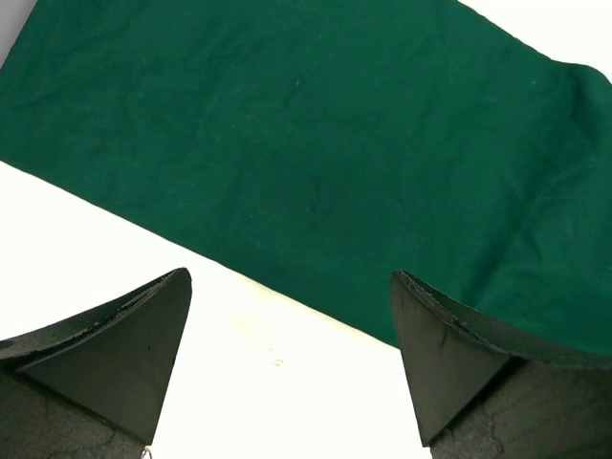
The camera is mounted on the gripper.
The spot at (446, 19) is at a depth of 0.33 m.
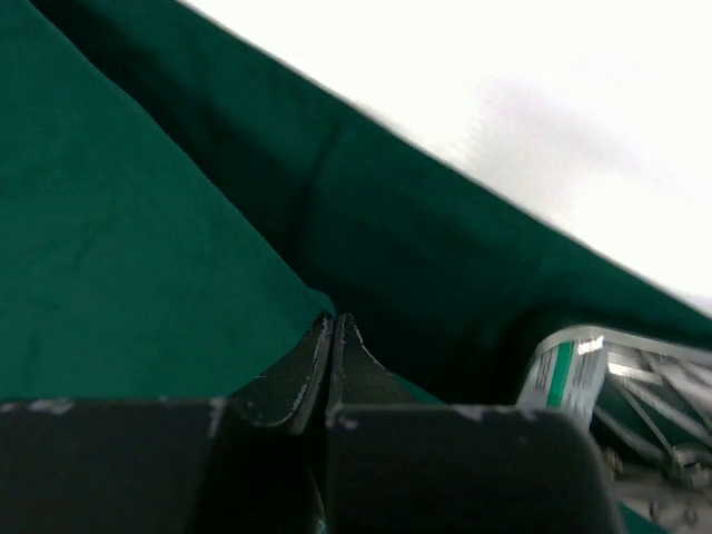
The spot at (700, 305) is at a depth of 0.26 m.
